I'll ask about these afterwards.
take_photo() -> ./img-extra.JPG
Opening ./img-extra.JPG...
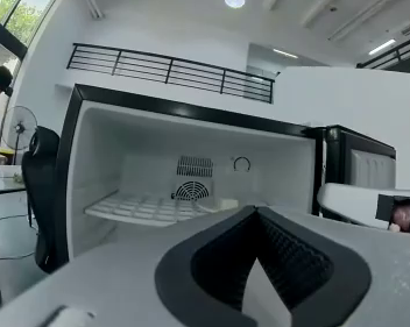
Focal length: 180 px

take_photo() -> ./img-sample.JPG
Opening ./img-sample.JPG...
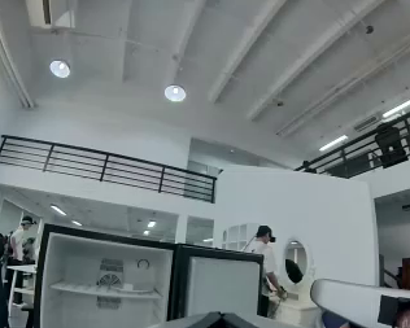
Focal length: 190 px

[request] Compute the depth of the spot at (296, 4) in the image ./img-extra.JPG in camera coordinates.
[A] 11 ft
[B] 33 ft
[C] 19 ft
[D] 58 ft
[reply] A
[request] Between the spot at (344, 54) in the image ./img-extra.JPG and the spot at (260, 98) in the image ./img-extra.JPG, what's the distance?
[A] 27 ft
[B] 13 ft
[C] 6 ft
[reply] B
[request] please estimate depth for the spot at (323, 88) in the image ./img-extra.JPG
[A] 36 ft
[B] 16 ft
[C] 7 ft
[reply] C
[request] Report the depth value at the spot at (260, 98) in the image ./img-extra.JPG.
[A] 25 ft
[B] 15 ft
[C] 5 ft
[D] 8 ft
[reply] B
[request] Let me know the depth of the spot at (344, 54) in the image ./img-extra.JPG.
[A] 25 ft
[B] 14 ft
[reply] B
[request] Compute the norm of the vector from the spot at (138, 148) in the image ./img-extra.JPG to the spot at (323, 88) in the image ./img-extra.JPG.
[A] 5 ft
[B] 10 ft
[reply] B
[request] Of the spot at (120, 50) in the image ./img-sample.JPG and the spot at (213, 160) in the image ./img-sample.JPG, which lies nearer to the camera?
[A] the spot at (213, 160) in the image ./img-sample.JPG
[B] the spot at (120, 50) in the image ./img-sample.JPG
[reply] B
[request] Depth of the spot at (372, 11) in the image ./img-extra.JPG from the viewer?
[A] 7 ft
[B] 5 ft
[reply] A
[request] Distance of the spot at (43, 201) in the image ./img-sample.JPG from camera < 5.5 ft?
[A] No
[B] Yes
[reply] A
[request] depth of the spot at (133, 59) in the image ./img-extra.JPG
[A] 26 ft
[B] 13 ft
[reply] B
